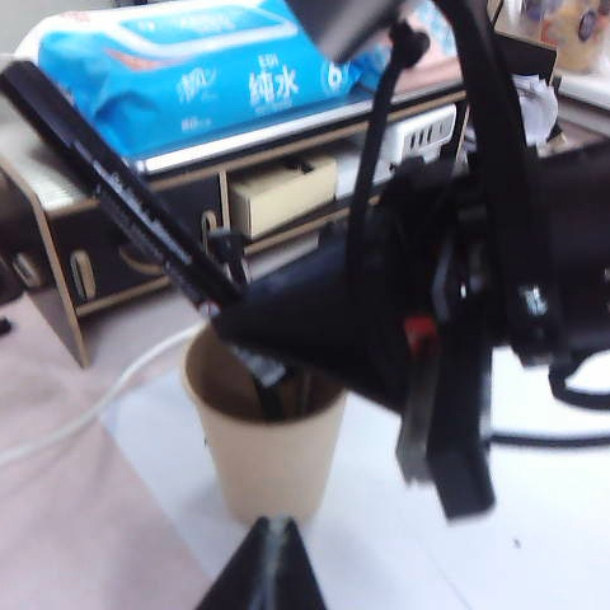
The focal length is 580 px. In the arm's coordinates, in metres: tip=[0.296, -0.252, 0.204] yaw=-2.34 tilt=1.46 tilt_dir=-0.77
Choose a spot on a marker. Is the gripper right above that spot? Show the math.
Marker: at (107, 178)
Where the gripper would land: below the picture
Error right in the picture ≈ -0.067 m
Error up in the picture ≈ 0.122 m
Picture right, in the arm's axes = (cos(yaw), sin(yaw)) = (cos(-2.34), sin(-2.34)) = (-0.696, -0.718)
Picture up, in the arm's axes = (-sin(yaw), cos(yaw)) = (0.718, -0.696)
Move = error right × picture right + error up × picture up = -0.067 × (-0.696, -0.718) + 0.122 × (0.718, -0.696) = (0.134, -0.037) m
Goal = tip + move = (0.296, -0.252) + (0.134, -0.037) = (0.430, -0.289) m
Length of the move = √(0.134² + (-0.037)²) = 0.139 m
Lined up (within 0.02 m)? 0.139 ≥ 0.02, so no
